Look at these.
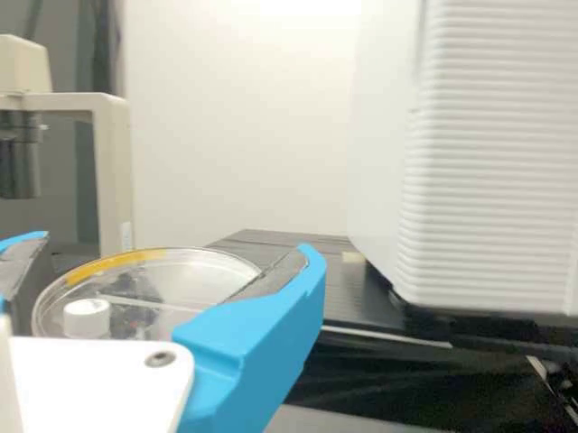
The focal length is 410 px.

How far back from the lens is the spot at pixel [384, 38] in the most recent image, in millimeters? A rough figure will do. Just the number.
474

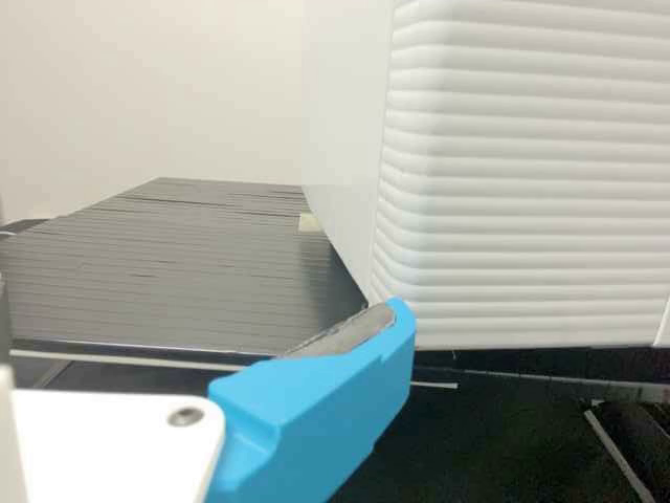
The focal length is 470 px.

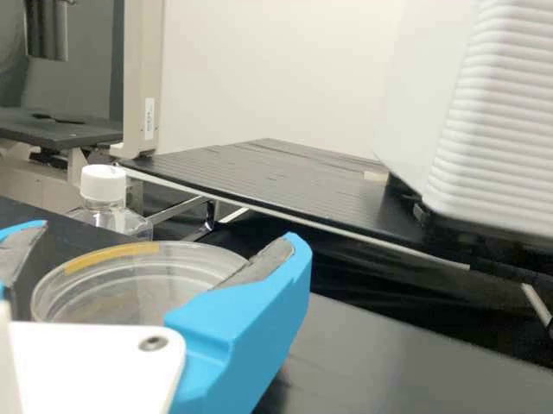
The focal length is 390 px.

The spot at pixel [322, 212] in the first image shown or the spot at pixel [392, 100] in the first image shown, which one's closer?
spot at pixel [392, 100] in the first image shown

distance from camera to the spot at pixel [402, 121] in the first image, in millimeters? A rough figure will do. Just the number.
376

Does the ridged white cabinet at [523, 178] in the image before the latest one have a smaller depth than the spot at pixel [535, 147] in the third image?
Yes.

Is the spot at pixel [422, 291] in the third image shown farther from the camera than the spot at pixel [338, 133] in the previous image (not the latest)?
Yes.

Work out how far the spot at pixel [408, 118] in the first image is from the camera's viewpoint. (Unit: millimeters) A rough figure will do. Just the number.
353

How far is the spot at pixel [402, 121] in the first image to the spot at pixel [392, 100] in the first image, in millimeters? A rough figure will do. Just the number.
56

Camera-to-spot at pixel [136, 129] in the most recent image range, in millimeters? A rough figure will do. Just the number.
495

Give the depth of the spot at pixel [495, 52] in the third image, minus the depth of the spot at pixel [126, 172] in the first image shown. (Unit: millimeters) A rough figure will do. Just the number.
-277

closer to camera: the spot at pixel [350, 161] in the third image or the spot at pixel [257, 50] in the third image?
spot at pixel [350, 161] in the third image

